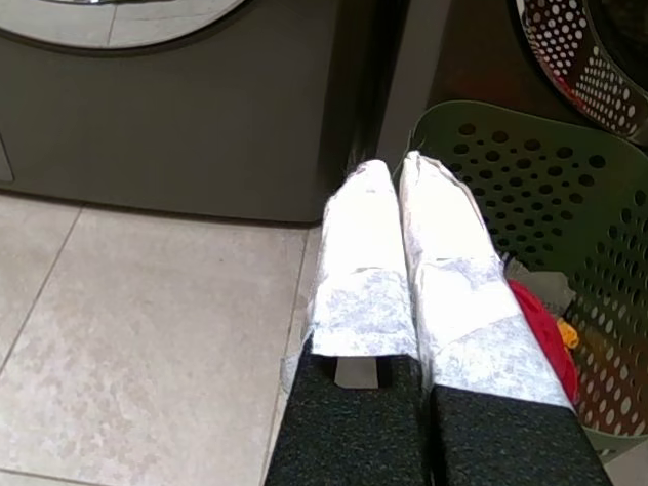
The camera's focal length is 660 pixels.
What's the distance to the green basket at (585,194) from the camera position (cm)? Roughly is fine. 83 cm
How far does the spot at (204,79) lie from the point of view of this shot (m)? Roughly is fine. 0.82 m
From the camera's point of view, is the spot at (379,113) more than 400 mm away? Yes
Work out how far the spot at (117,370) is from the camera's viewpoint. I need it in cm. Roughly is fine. 86 cm
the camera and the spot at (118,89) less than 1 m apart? Yes
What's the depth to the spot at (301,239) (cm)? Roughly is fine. 103 cm
